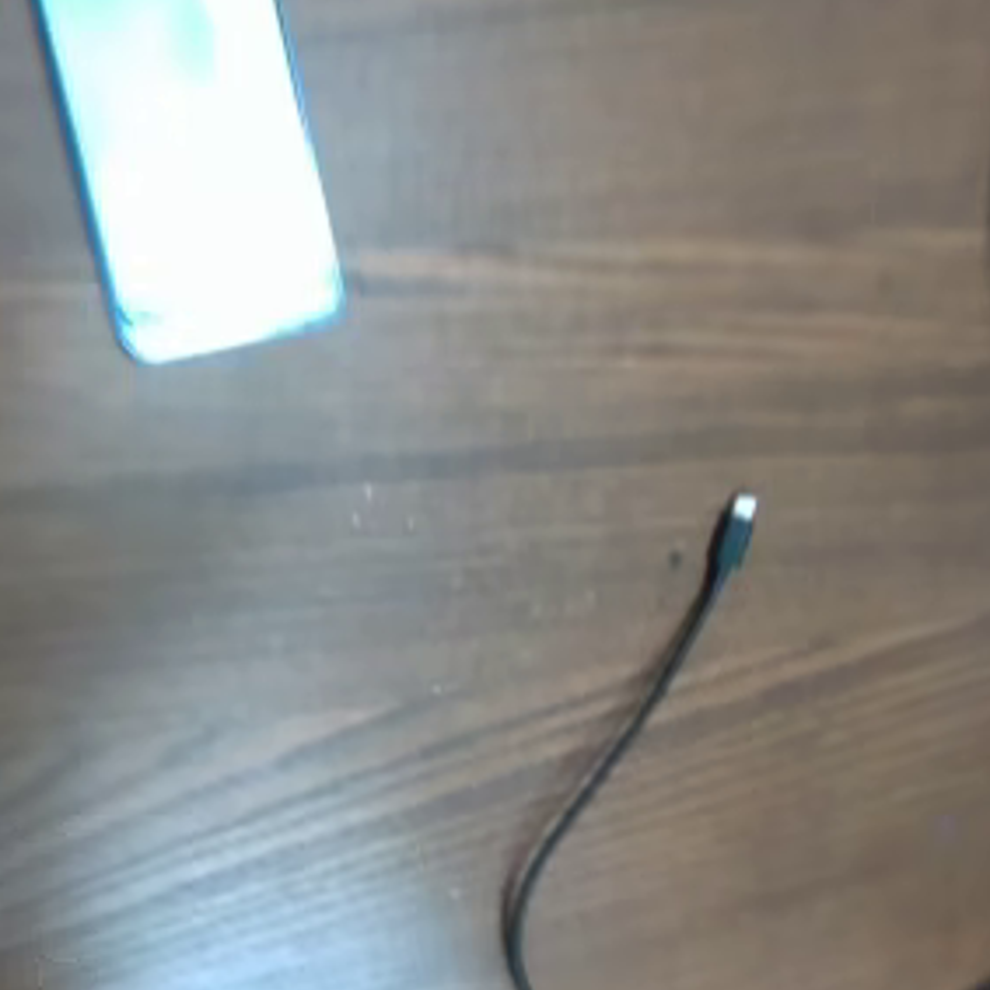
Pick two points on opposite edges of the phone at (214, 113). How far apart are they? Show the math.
Real size ≈ 7.3 cm
Endpoints: (73, 146), (298, 94)
Size in pixels = sqrt((298 - 73)^2 + (146 - 94)^2) = 231 px
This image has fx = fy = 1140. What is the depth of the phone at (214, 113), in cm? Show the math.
Depth = focal length * real size / size in pixels = 1140 * 7.3 / 231 = 36.0 cm
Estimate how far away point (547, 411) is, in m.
0.42
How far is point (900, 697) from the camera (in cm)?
48.9
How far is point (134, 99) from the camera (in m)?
0.35
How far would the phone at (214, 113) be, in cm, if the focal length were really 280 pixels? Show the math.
Depth = focal length * real size / size in pixels = 280 * 7.3 / 231 = 8.8 cm
